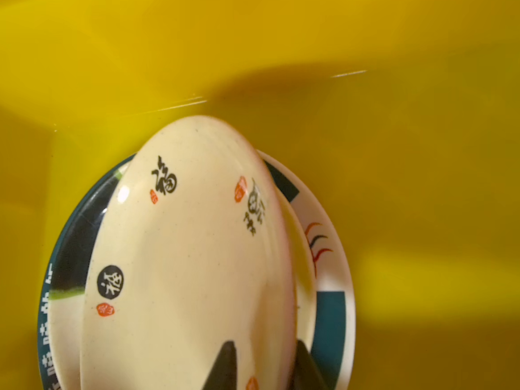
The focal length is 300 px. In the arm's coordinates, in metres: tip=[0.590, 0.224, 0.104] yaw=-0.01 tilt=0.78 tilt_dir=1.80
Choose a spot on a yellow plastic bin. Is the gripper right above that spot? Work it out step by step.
Yellow plastic bin: at (460, 75)
Where the gripper would land: (258, 363)
Error right in the picture ≈ 0.105 m
Error up in the picture ≈ 0.134 m
Picture right, in the arm's axes = (cos(yaw), sin(yaw)) = (cos(-0.01), sin(-0.01)) = (1.000, -0.010)
Picture up, in the arm's axes = (-sin(yaw), cos(yaw)) = (0.010, 1.000)
Move = error right * picture right + error up * picture up = 0.105 * (1.000, -0.010) + 0.134 * (0.010, 1.000) = (0.106, 0.133) m
Target = tip + move = (0.590, 0.224) + (0.106, 0.133) = (0.696, 0.357) m
Distance to move = sqrt(0.106^2 + 0.133^2) = 0.170 m
Lined up (within 0.02 m)? 0.170 >= 0.02, so no
